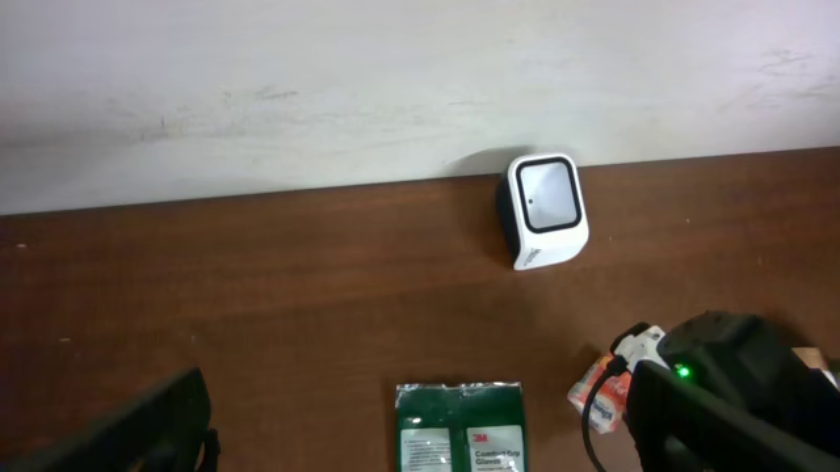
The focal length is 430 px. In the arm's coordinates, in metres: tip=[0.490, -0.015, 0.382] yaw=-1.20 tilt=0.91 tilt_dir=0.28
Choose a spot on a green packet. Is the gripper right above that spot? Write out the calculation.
Green packet: pixel (460, 421)
Where the gripper would land: (375, 429)
Offset right in the picture ~ 0.089 m
Offset up in the picture ~ 0.009 m
Picture right, in the arm's axes = (cos(yaw), sin(yaw)) = (cos(-1.20), sin(-1.20)) = (0.362, -0.932)
Picture up, in the arm's axes = (-sin(yaw), cos(yaw)) = (0.932, 0.362)
Move = offset right * picture right + offset up * picture up = 0.089 * (0.362, -0.932) + 0.009 * (0.932, 0.362) = (0.041, -0.080) m
New position = tip + move = (0.490, -0.015) + (0.041, -0.080) = (0.531, -0.095) m
Distance to move = sqrt(0.041**2 + (-0.080)**2) = 0.090 m
Lined up (within 0.02 m)? 0.090 >= 0.02, so no
